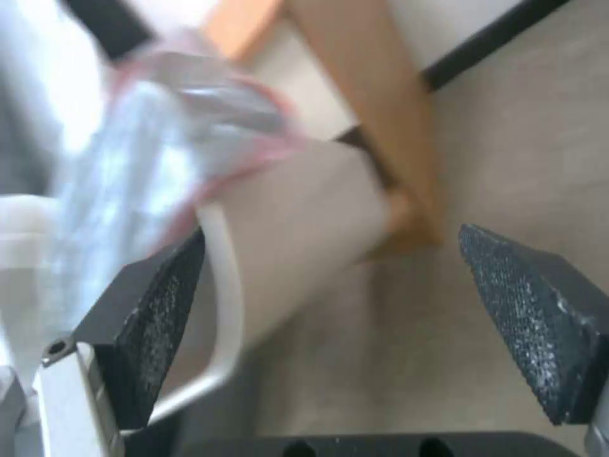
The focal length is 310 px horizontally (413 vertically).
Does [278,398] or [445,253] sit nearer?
[445,253]

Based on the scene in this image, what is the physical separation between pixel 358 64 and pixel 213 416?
0.603 m

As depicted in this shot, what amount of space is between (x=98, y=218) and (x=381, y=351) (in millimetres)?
558

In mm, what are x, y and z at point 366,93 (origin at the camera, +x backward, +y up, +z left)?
(-459, 149, -91)

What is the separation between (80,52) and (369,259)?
2.277 ft

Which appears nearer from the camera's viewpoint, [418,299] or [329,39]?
[329,39]

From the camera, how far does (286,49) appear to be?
379mm

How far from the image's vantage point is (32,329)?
41.3cm

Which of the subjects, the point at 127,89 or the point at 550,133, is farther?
the point at 550,133

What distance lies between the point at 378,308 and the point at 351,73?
15.01 inches

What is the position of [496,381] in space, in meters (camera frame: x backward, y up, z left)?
(-0.476, -0.182, -0.298)

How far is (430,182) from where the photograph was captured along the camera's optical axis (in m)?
0.614

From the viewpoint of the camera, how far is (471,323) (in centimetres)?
53.1

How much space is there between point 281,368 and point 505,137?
0.625 m

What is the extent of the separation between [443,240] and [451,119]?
8.88 inches

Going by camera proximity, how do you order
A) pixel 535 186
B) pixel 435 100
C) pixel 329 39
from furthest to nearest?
1. pixel 435 100
2. pixel 535 186
3. pixel 329 39

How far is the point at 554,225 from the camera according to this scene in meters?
0.475

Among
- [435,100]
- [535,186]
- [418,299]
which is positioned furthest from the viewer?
[435,100]

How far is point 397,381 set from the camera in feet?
1.915

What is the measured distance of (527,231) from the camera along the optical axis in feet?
1.631

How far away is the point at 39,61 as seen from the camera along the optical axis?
0.606 metres

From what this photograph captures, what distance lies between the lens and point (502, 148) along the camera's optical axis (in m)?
0.579

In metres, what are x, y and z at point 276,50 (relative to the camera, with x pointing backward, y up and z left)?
(-0.381, 0.164, 0.036)
